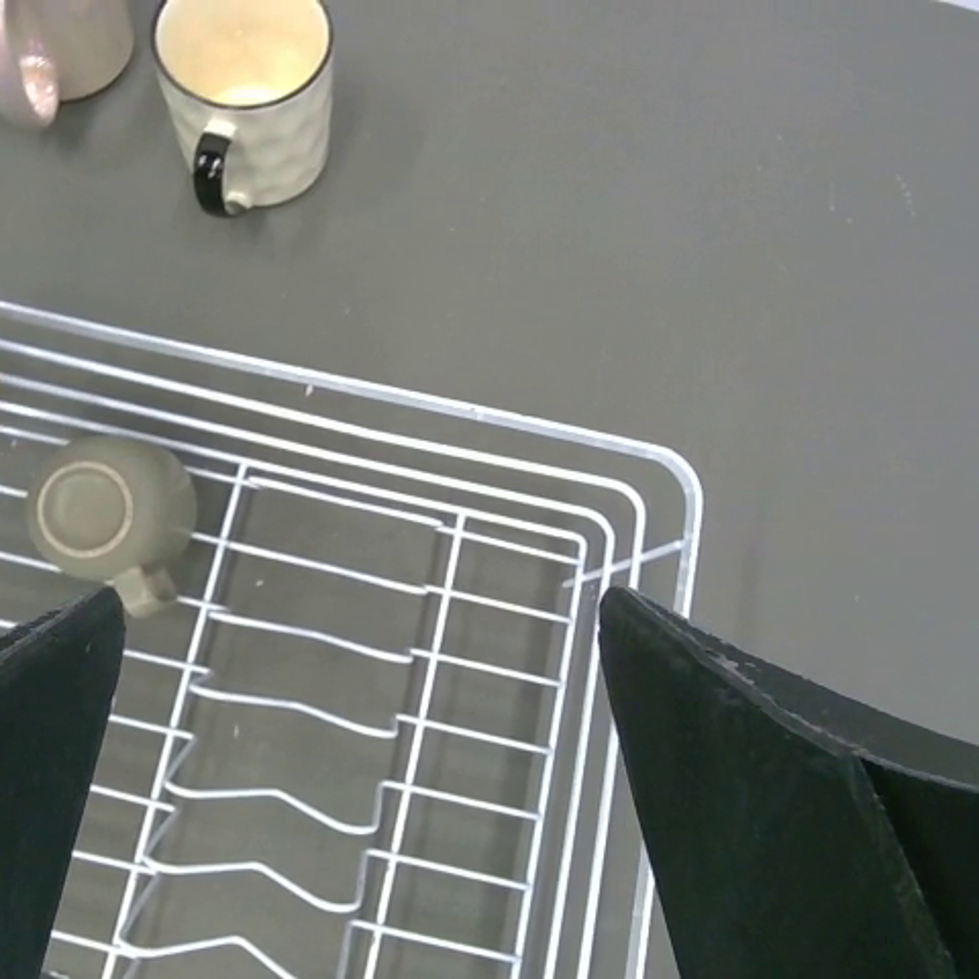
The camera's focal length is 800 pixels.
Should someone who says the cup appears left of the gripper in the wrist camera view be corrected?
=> no
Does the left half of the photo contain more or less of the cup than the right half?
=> more
